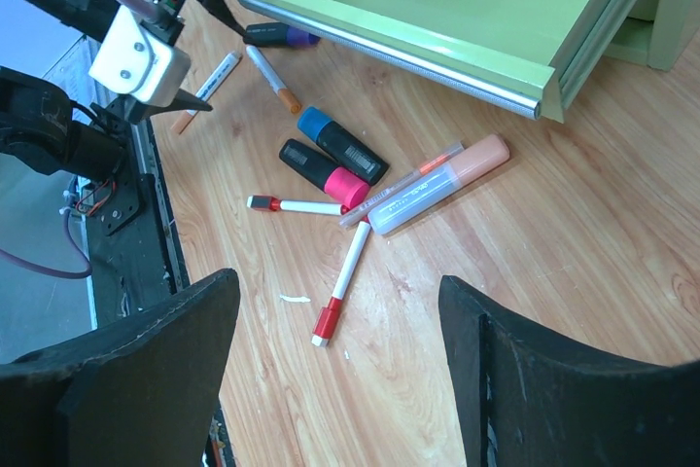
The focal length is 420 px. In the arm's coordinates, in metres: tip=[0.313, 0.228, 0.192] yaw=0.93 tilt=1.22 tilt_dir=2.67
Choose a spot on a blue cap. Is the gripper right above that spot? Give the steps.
Blue cap: at (313, 121)
Where the gripper would land: (450, 323)
Gap right in the image ~ -0.111 m
Gap up in the image ~ 0.188 m
Image right, in the arm's axes = (cos(yaw), sin(yaw)) = (cos(0.93), sin(0.93)) = (0.598, 0.802)
Image up, in the arm's axes = (-sin(yaw), cos(yaw)) = (-0.802, 0.598)
Move = gap right * image right + gap up * image up = -0.111 * (0.598, 0.802) + 0.188 * (-0.802, 0.598) = (-0.217, 0.023) m
Goal = tip + move = (0.313, 0.228) + (-0.217, 0.023) = (0.096, 0.251) m
Distance to move = sqrt((-0.217)**2 + 0.023**2) = 0.218 m
Lined up (within 0.02 m)? 0.218 >= 0.02, so no
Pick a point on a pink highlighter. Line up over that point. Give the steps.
Pink highlighter: at (328, 175)
Where the gripper would land: (450, 323)
Gap right in the image ~ -0.095 m
Gap up in the image ~ 0.130 m
Image right, in the arm's axes = (cos(yaw), sin(yaw)) = (cos(0.93), sin(0.93)) = (0.598, 0.802)
Image up, in the arm's axes = (-sin(yaw), cos(yaw)) = (-0.802, 0.598)
Move = gap right * image right + gap up * image up = -0.095 * (0.598, 0.802) + 0.130 * (-0.802, 0.598) = (-0.161, 0.002) m
Goal = tip + move = (0.313, 0.228) + (-0.161, 0.002) = (0.152, 0.230) m
Distance to move = sqrt((-0.161)**2 + 0.002**2) = 0.161 m
Lined up before the move (within 0.02 m)? 0.161 >= 0.02, so no
